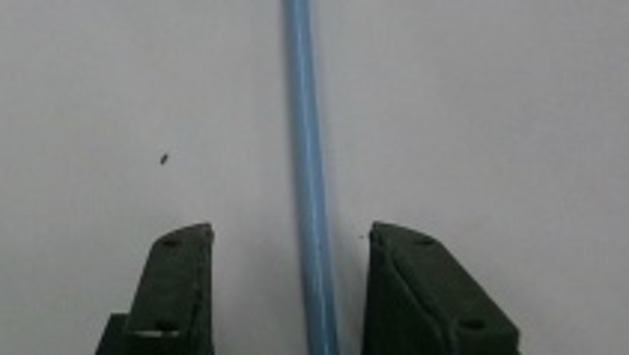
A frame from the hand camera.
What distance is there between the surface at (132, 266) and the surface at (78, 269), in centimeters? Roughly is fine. Approx. 1cm.
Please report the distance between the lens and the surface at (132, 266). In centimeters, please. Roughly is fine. Approx. 11cm.
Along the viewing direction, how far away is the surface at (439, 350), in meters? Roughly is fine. Approx. 0.07m.
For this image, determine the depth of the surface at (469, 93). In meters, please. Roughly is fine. Approx. 0.13m.
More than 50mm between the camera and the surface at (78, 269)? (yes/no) Yes.
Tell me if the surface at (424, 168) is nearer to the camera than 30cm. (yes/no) Yes.
